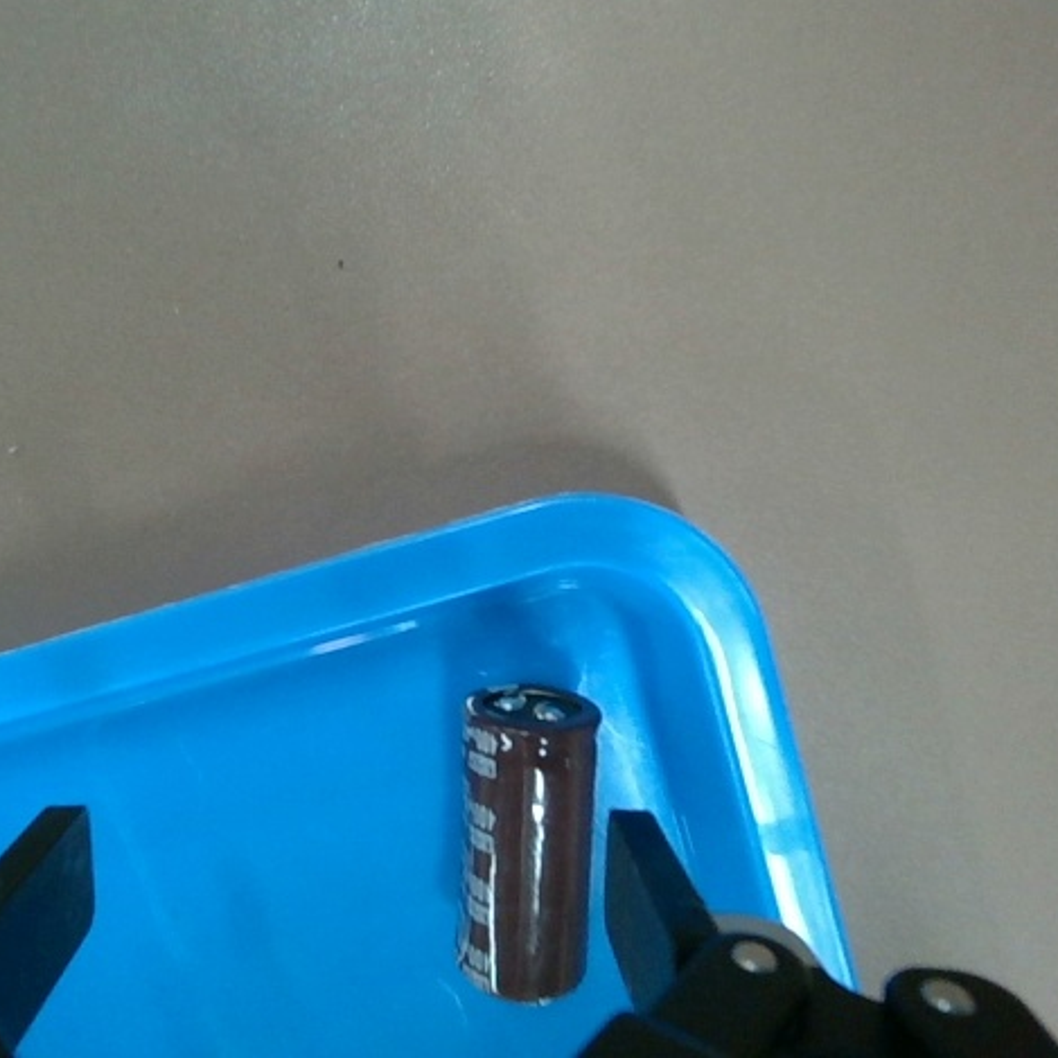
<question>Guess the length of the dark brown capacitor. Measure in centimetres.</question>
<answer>6.7</answer>
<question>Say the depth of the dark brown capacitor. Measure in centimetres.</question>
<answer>17.8</answer>
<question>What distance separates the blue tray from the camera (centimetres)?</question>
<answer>21.0</answer>
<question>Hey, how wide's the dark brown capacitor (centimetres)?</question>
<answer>2.7</answer>
